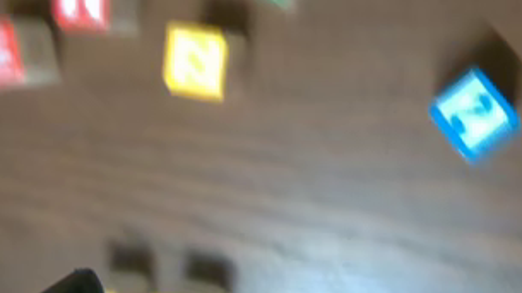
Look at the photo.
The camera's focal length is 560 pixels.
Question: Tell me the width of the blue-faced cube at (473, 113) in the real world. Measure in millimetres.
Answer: 30 mm

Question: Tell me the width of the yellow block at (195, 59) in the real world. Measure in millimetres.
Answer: 31 mm

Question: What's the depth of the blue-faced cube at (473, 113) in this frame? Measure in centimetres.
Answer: 24.8 cm

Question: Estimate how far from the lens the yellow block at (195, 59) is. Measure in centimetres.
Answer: 27.4 cm

